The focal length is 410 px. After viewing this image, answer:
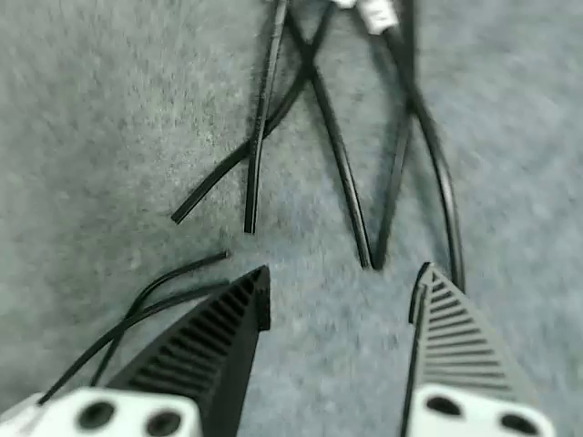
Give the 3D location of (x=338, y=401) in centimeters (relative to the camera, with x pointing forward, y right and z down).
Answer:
(20.1, 2.3, 8.8)

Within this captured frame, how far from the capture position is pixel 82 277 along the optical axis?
9.29 inches

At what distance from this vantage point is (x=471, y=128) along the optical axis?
0.17 meters

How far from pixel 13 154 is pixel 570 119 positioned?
28.3 cm

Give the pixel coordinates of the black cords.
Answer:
(338, 155)

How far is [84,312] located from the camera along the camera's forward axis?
0.783 feet

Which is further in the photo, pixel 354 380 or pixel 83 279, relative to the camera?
pixel 83 279

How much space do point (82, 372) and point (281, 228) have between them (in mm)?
153

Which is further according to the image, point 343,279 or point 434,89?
point 343,279

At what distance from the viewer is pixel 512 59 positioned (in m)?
0.16

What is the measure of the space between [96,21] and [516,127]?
0.687 ft

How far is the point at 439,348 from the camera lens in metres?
0.09

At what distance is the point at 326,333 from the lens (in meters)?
0.20

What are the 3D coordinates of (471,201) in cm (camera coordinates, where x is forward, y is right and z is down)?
(17.3, 7.6, -0.8)

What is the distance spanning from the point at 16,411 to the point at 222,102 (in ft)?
0.71

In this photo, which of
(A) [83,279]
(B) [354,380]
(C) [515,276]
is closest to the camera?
(C) [515,276]

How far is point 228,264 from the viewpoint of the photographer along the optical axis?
0.21 metres

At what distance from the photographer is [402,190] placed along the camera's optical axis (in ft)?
0.59
